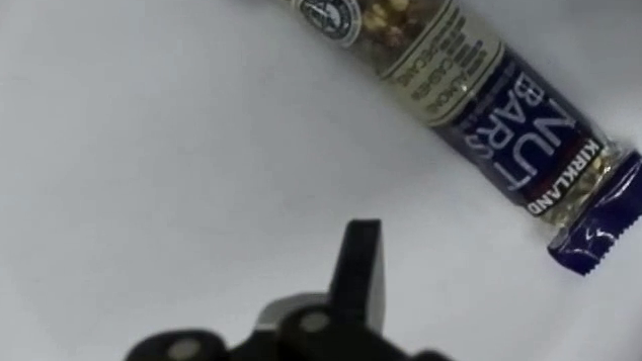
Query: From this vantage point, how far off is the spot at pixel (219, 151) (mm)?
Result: 243 mm
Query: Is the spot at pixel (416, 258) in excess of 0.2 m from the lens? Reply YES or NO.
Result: YES
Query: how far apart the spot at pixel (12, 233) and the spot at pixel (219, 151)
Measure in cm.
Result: 6.9 cm
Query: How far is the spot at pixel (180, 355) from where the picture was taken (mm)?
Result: 110 mm
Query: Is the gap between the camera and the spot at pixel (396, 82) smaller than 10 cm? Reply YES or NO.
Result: NO
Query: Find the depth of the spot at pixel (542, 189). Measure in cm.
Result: 22.3 cm
